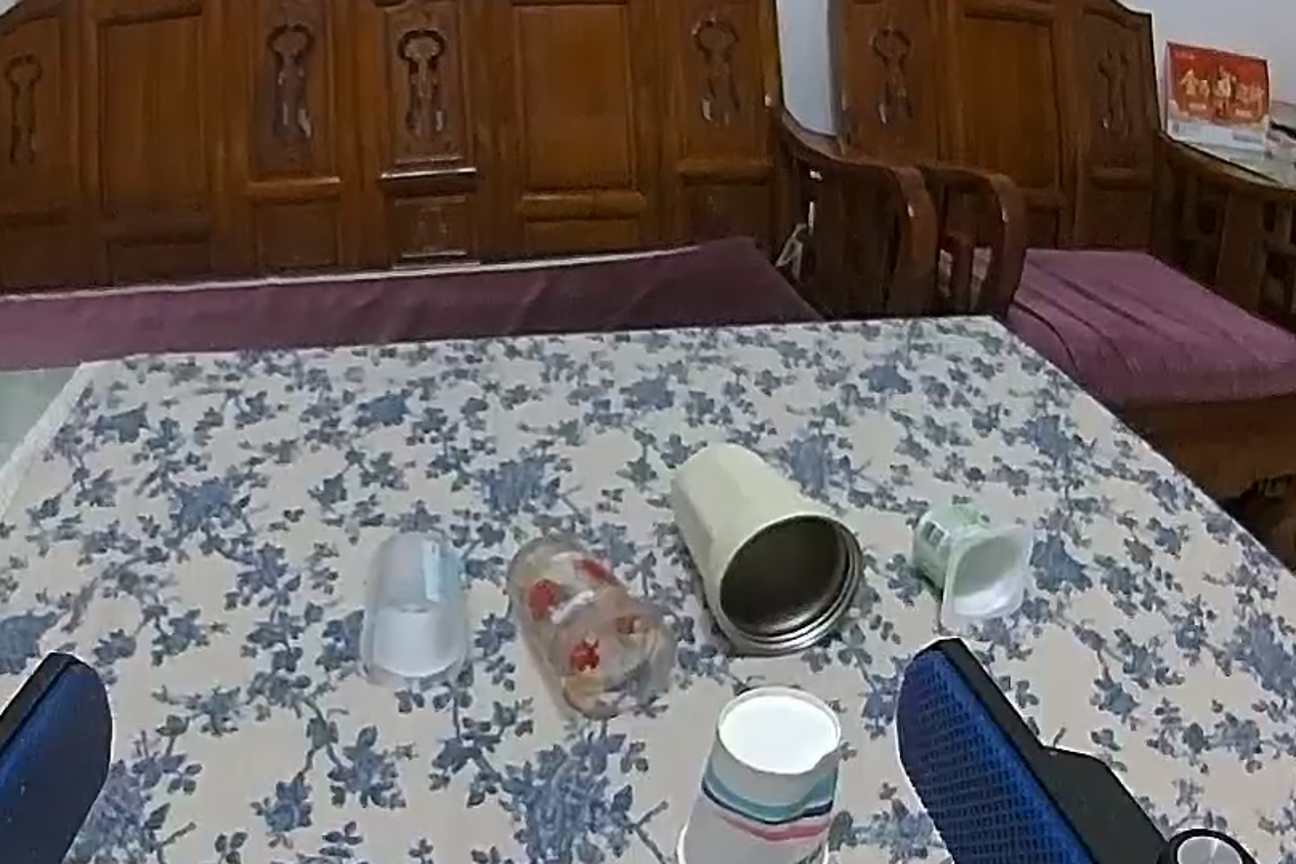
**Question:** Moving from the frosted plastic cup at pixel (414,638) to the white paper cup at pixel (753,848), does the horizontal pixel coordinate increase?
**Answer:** yes

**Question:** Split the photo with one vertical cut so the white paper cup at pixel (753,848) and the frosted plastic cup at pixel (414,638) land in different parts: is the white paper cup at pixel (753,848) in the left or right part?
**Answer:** right

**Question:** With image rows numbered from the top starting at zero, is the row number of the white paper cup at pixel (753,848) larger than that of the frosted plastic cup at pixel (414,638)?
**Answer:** yes

